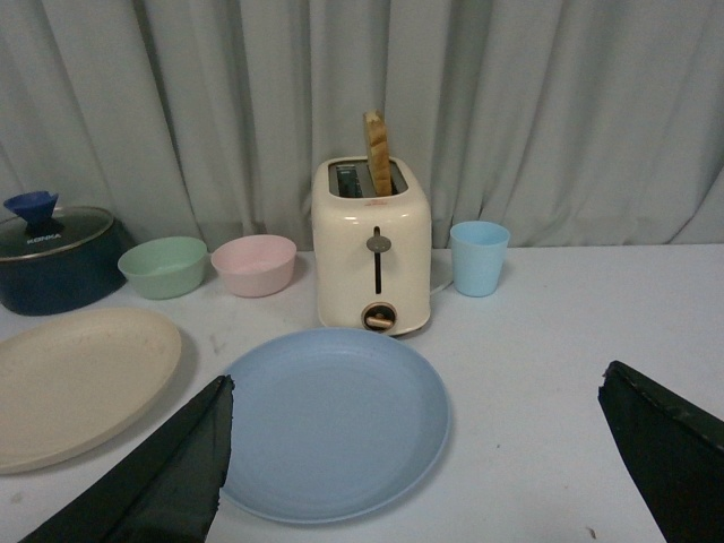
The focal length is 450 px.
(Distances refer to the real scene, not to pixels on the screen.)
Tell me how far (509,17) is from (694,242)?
48.0 centimetres

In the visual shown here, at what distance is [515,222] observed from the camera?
0.694 meters

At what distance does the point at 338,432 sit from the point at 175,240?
0.429 m

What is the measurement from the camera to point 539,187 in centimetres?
65.6

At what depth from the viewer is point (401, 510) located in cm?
34.5

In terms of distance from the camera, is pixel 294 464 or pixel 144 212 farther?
pixel 144 212

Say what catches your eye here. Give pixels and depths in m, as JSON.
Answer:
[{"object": "beige plate", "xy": [74, 382], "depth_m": 0.476}, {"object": "blue plate", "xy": [329, 421], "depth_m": 0.419}]

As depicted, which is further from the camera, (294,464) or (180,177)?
(180,177)

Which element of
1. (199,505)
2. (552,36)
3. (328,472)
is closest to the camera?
(199,505)

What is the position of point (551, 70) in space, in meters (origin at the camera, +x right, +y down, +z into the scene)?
(0.241, -0.264, 0.571)

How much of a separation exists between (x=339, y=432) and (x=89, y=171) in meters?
0.530

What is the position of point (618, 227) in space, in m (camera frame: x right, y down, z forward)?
(0.402, -0.077, 0.704)

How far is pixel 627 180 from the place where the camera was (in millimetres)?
654

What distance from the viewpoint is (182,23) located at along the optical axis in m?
0.539

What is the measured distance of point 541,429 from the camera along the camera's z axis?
0.411 meters

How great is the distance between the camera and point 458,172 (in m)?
0.652

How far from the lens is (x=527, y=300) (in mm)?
599

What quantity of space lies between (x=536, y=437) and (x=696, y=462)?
36.3 cm
